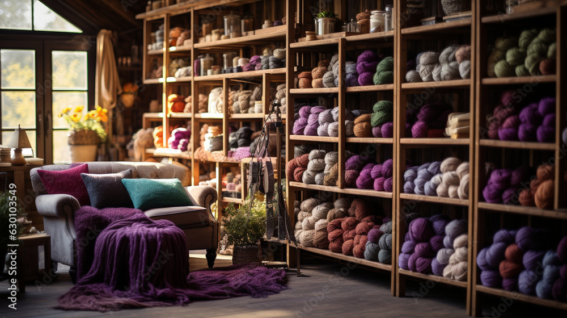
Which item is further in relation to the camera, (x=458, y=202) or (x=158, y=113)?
(x=158, y=113)

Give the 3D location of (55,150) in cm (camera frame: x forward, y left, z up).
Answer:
(750, 277, 11)

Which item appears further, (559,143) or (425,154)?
(425,154)

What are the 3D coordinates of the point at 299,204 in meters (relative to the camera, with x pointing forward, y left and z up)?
(5.45, -0.14, -0.40)

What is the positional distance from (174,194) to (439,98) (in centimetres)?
235

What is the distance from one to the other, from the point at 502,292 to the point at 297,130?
2.20m

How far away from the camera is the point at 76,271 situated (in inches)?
182

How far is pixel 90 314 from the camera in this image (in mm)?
3898

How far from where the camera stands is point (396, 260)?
4430mm

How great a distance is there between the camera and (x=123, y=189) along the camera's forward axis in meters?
5.26

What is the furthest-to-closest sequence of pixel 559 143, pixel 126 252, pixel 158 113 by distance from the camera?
pixel 158 113 > pixel 126 252 > pixel 559 143

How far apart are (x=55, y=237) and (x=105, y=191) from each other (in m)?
0.54

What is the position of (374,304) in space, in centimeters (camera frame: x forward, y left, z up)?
(419, -62, -99)

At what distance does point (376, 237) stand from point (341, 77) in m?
1.25

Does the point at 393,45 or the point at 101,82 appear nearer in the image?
the point at 393,45

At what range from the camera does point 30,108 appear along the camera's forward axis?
7.33 m

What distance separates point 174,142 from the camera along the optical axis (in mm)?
6949

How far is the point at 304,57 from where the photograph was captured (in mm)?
5695

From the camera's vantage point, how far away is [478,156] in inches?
151

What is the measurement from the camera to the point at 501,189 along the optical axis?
3.78 meters

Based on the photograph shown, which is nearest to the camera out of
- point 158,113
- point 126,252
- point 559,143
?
point 559,143

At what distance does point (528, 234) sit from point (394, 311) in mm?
978

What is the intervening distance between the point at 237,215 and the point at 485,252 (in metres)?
2.15
